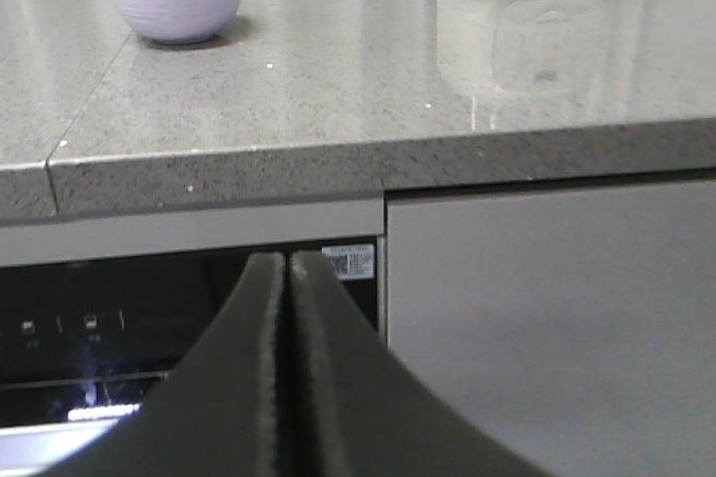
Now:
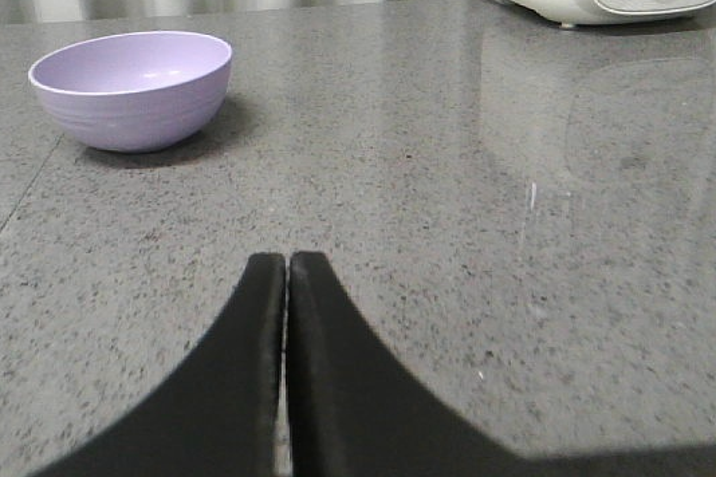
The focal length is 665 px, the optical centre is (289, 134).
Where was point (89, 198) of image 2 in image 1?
[153, 64]
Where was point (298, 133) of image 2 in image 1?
[289, 33]
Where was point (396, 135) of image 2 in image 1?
[354, 32]
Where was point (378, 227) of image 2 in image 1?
[335, 70]
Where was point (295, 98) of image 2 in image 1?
[288, 16]
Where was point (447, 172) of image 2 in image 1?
[383, 47]
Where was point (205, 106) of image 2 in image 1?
[226, 10]
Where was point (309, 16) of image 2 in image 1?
out of view
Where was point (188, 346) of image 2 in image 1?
[222, 113]
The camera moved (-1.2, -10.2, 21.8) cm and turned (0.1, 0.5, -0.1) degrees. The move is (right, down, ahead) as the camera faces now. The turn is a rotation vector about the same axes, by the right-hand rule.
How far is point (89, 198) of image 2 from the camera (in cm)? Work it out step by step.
Match in image 1: (153, 64)
Lens distortion: small
With the camera's turn undone = (153, 64) rotated by (-0.1, -0.5, 0.1) degrees = (147, 65)
Shift in y = 65 − 198 = -133 px
Pixels from centre = 65 − 134 = -69 px
Depth = (focal length × move down − pixels from centre × move ahead) ÷ shift = (665 × (-10.2) − (-69) × 21.8) ÷ (-133) = (-6783 − (-1504.2)) ÷ (-133) = -5278.8 ÷ (-133) = 39.7 cm
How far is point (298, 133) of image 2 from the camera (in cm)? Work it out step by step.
Match in image 1: (289, 33)
Lens distortion: small
With the camera's turn undone = (289, 33) rotated by (-0.1, -0.5, 0.1) degrees = (283, 34)
Shift in y = 34 − 133 = -99 px
Pixels from centre = 34 − 134 = -100 px
Depth = (focal length × move down − pixels from centre × move ahead) ÷ shift = (665 × (-10.2) − (-100) × 21.8) ÷ (-99) = (-6783 − (-2180)) ÷ (-99) = -4603 ÷ (-99) = 46.5 cm
